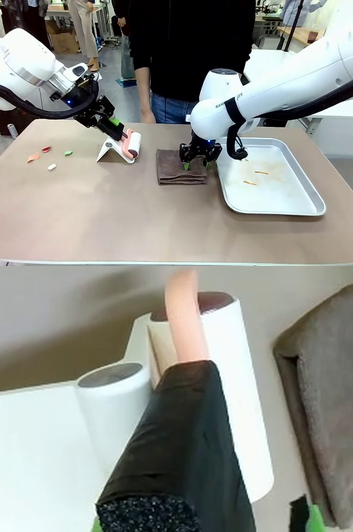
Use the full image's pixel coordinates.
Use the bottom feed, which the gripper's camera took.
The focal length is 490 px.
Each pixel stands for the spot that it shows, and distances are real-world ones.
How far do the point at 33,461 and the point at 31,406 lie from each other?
2.5cm

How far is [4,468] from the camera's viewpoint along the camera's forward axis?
203 millimetres

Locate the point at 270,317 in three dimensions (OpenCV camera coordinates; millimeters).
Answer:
(61, -53, 316)

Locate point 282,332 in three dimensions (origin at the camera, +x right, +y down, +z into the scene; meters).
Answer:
(0.071, -0.044, 0.324)

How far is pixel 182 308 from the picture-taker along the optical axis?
0.193m

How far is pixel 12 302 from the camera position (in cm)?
22.2

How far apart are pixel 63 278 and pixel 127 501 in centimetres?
16.6

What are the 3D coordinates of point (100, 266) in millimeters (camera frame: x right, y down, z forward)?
(-39, -67, 245)

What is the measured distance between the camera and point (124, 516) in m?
0.098

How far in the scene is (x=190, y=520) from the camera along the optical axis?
9.7 cm

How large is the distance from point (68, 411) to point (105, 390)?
0.106ft

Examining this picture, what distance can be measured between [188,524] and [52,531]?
12.9 cm

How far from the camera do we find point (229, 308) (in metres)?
0.221

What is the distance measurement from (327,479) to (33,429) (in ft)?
0.766

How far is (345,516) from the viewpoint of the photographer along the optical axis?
358 millimetres

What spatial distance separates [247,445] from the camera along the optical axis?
24.2cm

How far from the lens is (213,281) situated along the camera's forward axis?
0.286m
